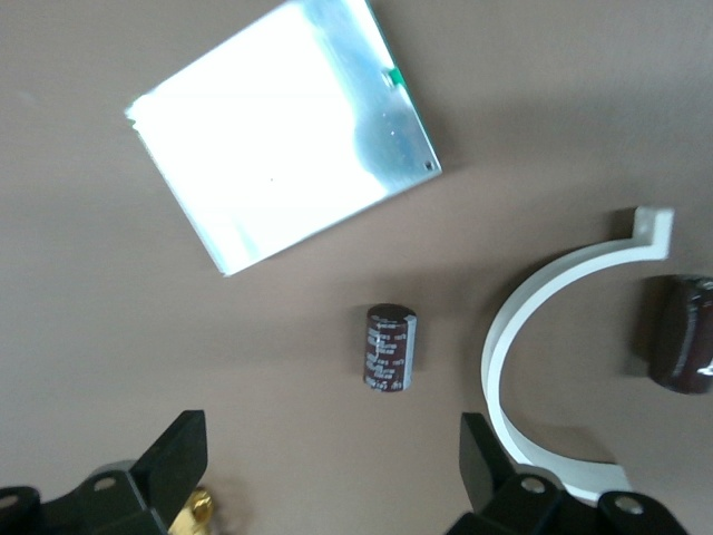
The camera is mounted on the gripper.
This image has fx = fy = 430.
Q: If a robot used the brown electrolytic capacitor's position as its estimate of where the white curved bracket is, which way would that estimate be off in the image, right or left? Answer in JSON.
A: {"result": "left"}
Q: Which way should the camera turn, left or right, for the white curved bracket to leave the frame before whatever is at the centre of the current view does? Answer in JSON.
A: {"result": "left"}
